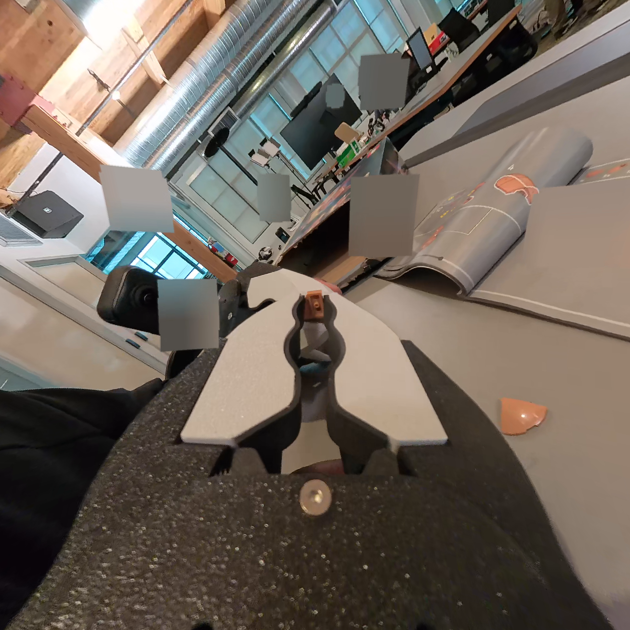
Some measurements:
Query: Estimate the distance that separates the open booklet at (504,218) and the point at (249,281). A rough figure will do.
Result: roughly 19 centimetres
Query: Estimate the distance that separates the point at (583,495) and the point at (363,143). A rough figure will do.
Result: roughly 399 centimetres
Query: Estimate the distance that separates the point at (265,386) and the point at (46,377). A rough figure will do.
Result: roughly 279 centimetres
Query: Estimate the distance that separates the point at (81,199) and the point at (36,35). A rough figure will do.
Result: roughly 189 centimetres
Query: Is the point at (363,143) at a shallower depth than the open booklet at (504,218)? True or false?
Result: False.
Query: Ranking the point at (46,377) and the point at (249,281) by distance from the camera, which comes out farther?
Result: It would be the point at (46,377).
